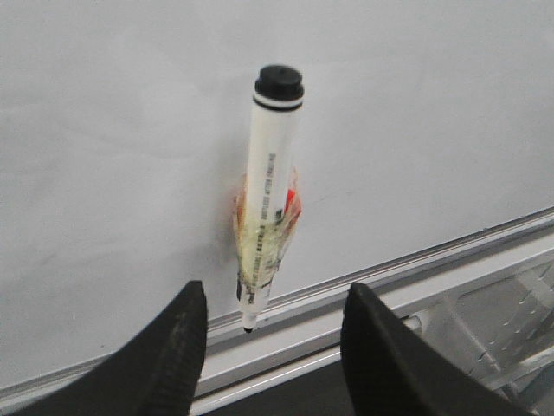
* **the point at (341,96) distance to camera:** 17 cm
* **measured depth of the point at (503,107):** 21 cm
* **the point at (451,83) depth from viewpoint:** 18 cm
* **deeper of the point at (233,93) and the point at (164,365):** The point at (233,93)
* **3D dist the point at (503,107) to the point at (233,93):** 14 cm
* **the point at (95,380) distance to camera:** 7 cm
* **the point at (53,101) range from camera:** 13 cm
